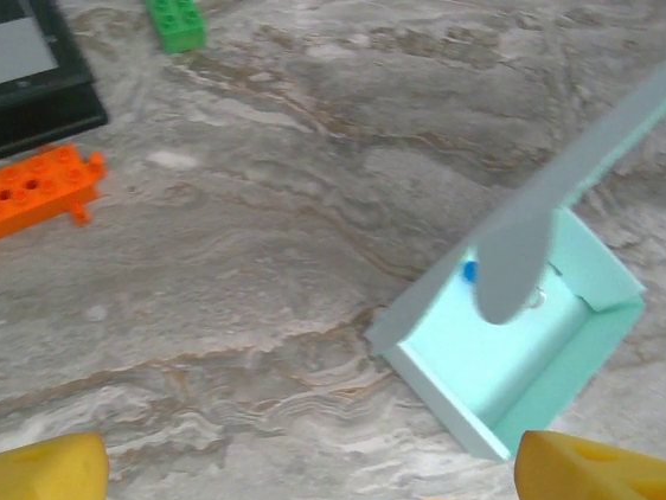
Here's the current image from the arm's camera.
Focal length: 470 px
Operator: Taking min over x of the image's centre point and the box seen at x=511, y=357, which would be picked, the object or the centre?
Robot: the centre
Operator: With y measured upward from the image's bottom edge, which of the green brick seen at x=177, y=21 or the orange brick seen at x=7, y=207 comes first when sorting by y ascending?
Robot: the orange brick
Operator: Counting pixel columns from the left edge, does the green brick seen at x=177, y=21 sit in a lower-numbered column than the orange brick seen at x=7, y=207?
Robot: no
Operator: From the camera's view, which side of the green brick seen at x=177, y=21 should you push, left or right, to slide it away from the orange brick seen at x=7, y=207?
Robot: left
